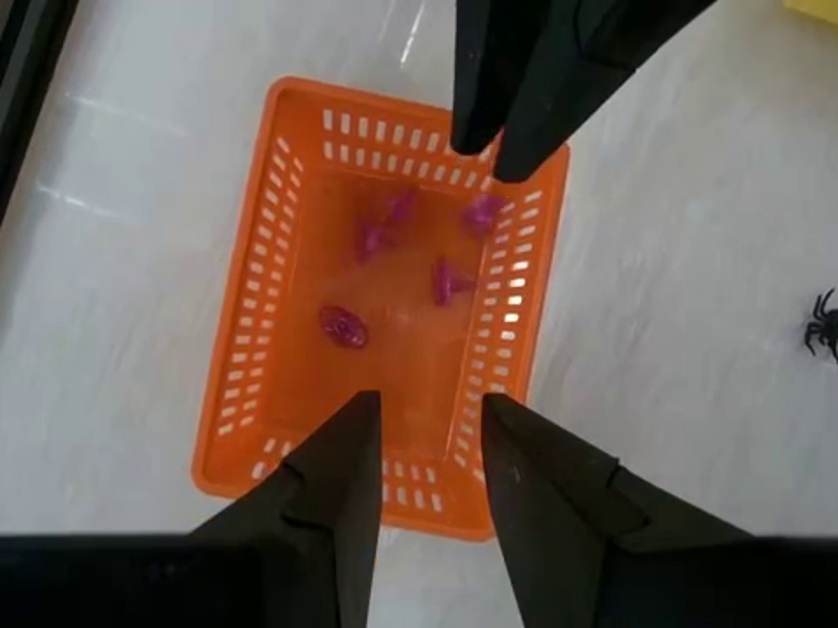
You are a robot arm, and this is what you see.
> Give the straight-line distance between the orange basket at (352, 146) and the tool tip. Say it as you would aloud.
Sixteen centimetres.
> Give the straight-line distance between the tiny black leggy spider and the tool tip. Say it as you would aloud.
Twenty-six centimetres.
